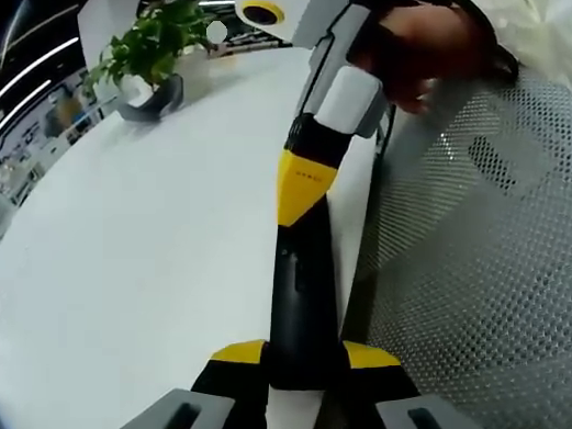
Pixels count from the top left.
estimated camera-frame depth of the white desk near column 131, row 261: 17.7 cm
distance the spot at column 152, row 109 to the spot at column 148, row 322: 50.4 cm
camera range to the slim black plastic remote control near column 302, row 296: 11.7 cm
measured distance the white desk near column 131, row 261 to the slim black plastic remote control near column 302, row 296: 16.4 cm
